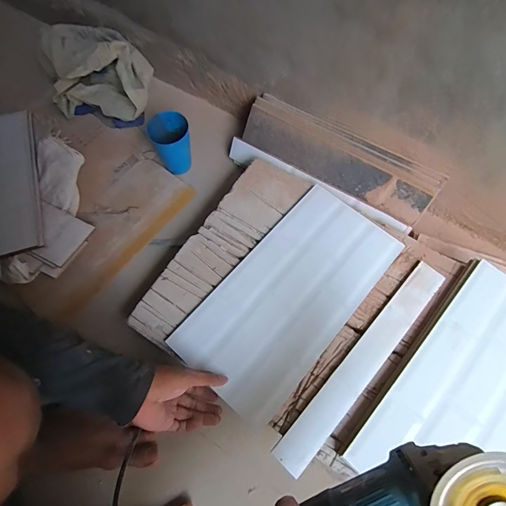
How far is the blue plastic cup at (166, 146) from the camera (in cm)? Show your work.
Opposite edges: (159, 112), (188, 170)
True size: about 13.9 cm
Apparent size = sqrt((188 - 159)^2 + (170 - 112)^2) = 65 px
Focal length: about 340 px
Distance = focal length * true size / apparent size = 340 * 13.9 / 65 = 72.7 cm
